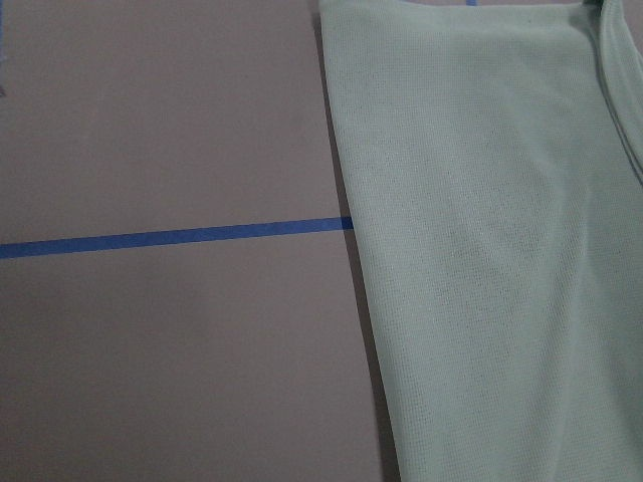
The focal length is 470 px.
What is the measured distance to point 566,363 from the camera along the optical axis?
1.139 feet

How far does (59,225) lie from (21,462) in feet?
0.498

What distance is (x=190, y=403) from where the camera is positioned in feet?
1.006

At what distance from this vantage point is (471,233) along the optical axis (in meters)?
0.363

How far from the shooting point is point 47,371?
0.299m

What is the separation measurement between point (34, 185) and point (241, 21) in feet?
0.669

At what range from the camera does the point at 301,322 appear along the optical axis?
1.082ft

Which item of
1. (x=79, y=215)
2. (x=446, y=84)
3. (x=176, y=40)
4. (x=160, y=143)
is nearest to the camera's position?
(x=79, y=215)

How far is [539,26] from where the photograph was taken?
1.396ft

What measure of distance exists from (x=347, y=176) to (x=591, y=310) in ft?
0.707

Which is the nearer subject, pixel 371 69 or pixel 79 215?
pixel 79 215

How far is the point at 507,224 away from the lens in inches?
14.54

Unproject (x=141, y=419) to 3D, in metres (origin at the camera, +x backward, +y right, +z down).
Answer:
(-0.300, -0.116, 0.113)

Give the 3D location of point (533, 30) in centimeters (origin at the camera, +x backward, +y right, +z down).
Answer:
(-42.3, 19.3, -19.4)

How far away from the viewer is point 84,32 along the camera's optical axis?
1.184 feet

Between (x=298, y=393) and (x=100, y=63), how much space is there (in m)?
0.287

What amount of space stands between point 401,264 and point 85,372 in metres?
0.227

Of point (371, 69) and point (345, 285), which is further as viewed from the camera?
point (371, 69)

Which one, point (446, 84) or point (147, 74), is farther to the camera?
point (446, 84)

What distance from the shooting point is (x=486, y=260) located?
14.13 inches

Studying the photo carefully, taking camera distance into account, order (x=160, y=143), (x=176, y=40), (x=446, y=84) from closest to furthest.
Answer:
(x=160, y=143) < (x=176, y=40) < (x=446, y=84)

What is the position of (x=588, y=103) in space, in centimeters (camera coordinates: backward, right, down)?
(-41.2, 23.5, -12.4)

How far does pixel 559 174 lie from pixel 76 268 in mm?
378
